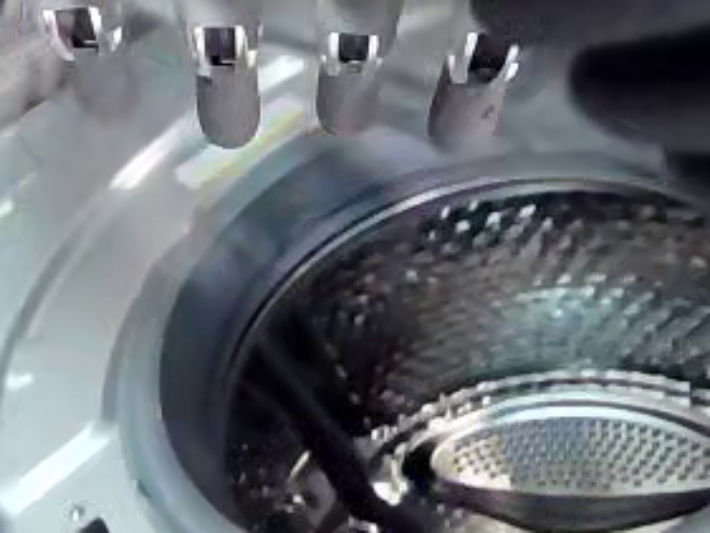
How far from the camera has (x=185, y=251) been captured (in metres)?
0.49

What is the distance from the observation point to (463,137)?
0.710 feet

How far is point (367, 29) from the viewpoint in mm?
159

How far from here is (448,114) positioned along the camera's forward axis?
0.659ft

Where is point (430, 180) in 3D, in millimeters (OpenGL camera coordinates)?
(53, 61, -534)

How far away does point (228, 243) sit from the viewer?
0.51 meters

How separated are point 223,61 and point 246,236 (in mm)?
348

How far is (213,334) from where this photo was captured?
49.1 cm

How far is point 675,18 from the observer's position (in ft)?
0.19

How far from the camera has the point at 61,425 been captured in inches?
15.91

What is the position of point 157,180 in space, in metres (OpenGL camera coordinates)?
(-0.136, 0.060, -0.528)

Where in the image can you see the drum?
(547, 344)
